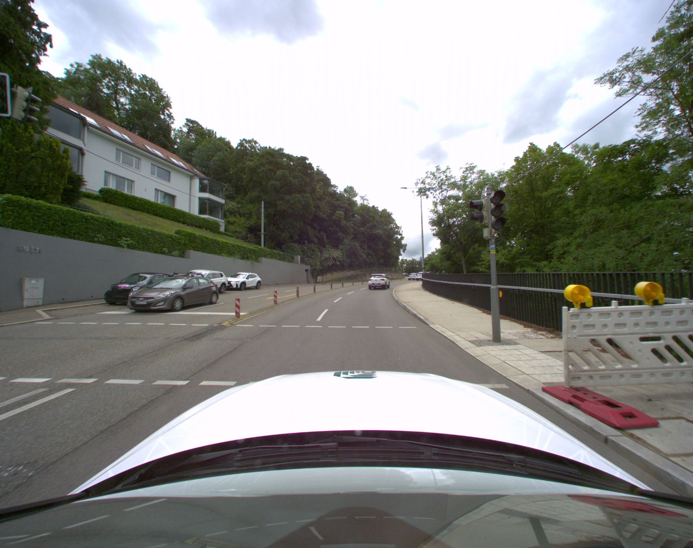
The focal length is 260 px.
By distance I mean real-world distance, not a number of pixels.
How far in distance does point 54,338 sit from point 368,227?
5593cm

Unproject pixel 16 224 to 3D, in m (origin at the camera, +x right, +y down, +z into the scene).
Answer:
(-13.90, -1.96, 10.76)

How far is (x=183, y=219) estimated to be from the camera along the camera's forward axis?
30.1m

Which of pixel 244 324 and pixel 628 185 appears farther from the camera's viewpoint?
pixel 628 185

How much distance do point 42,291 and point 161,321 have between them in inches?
287

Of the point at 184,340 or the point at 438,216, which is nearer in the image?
the point at 184,340

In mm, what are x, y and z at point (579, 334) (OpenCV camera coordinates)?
(2777, 741, 3161)

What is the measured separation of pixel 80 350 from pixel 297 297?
11594 millimetres

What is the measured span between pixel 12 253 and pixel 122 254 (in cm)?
455

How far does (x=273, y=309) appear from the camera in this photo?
11.4 metres

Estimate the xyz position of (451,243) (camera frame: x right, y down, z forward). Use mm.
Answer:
(9620, -2706, 24872)

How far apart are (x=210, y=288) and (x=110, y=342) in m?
7.45

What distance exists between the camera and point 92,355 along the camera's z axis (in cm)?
500

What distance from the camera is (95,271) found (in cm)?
1323

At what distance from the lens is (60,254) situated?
11.8 m

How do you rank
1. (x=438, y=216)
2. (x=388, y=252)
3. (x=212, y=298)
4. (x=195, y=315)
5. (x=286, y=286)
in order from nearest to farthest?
(x=195, y=315)
(x=212, y=298)
(x=438, y=216)
(x=286, y=286)
(x=388, y=252)

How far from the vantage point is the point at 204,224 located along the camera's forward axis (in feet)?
108

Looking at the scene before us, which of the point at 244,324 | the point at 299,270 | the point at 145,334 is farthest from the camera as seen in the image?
the point at 299,270

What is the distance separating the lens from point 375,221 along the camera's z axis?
197 feet

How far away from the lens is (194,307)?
12.1m

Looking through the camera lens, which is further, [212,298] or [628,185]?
[212,298]

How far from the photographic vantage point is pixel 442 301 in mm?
12667

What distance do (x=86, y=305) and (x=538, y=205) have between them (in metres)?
23.2
